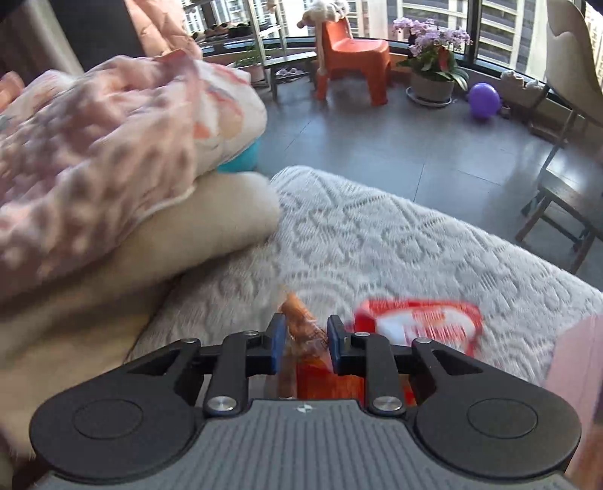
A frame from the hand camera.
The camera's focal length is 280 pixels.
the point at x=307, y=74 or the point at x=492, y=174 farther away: the point at x=307, y=74
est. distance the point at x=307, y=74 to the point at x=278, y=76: 19.7 cm
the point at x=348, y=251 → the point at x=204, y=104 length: 15.6 cm
